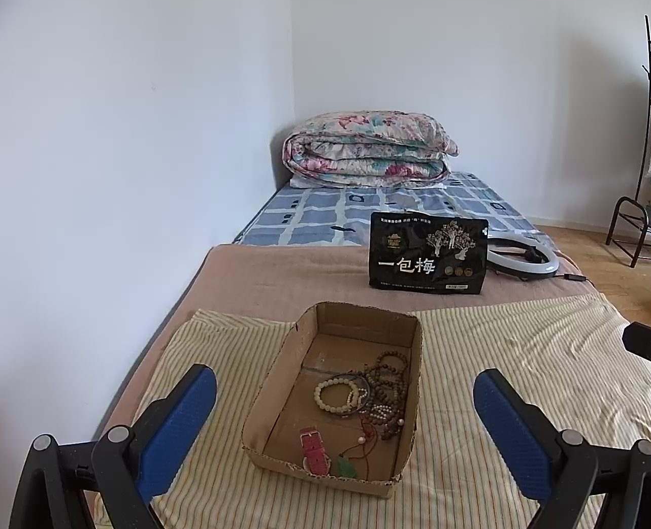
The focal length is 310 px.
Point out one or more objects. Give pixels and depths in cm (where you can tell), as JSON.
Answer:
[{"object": "red cord", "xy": [369, 439]}, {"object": "yellow-striped cloth", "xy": [519, 366], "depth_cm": 39.9}, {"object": "pink watch strap", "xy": [313, 449], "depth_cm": 26.8}, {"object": "black printed pouch", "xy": [428, 253], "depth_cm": 58.0}, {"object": "cream beaded bracelet", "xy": [337, 395]}]

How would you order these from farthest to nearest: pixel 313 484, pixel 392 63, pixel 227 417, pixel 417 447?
pixel 392 63, pixel 227 417, pixel 417 447, pixel 313 484

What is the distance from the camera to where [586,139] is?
139.8 centimetres

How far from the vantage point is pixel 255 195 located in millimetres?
1083

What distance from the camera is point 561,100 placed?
1326 mm

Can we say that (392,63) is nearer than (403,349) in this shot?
No

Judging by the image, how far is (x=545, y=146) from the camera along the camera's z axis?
1.499 m

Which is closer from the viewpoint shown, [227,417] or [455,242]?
[227,417]

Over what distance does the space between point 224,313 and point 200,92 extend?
20.48 inches

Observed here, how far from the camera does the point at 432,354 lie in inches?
17.67

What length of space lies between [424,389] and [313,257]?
0.424m

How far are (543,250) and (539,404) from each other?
517mm

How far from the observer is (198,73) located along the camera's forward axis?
1.975 feet

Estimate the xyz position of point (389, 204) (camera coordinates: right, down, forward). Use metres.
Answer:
(0.228, -0.215, 1.096)

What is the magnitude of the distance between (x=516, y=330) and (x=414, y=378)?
0.833 ft

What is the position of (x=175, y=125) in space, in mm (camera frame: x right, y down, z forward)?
(-314, -293, 556)

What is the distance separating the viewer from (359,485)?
237 millimetres

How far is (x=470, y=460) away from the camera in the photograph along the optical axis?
0.940 ft
